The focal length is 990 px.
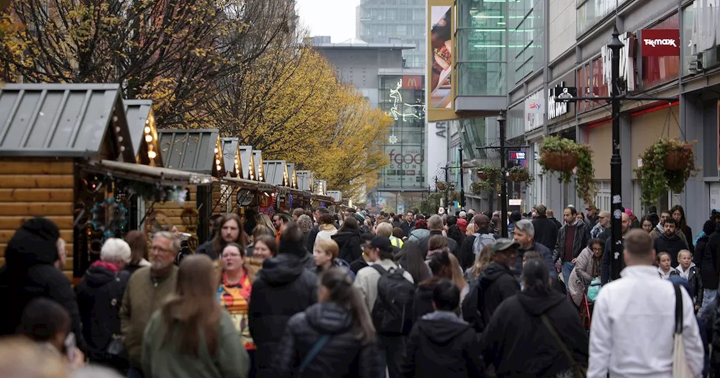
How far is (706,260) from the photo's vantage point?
46.2 ft

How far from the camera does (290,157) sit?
4166 centimetres

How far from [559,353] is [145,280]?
3192mm

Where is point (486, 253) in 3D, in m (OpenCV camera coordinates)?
(1.26, 0.64, 9.87)

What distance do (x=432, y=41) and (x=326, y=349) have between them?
192 ft

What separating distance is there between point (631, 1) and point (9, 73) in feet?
54.5

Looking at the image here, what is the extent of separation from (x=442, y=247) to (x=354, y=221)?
2.14 metres

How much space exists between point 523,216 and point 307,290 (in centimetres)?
2575

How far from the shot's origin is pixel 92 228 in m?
11.5

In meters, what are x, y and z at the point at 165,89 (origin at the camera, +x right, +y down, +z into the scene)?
(-4.28, -2.19, 21.81)

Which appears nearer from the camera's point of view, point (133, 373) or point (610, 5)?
point (133, 373)

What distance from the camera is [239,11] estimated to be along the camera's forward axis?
29.7 meters

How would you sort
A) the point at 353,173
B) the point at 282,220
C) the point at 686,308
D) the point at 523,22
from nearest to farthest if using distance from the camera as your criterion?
the point at 686,308
the point at 282,220
the point at 523,22
the point at 353,173

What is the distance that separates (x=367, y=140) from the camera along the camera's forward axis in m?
58.4

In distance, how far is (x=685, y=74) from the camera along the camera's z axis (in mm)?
21825

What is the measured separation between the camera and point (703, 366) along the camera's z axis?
22.6 feet

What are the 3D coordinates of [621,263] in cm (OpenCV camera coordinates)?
(344, 98, 1305)

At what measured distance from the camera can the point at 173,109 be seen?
21.7 meters

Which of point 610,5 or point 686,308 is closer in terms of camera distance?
point 686,308

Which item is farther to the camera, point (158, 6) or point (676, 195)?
point (676, 195)

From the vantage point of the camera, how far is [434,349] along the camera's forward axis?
6.99 meters

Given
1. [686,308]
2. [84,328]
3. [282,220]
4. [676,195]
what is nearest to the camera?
[686,308]

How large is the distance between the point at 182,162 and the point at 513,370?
1308cm
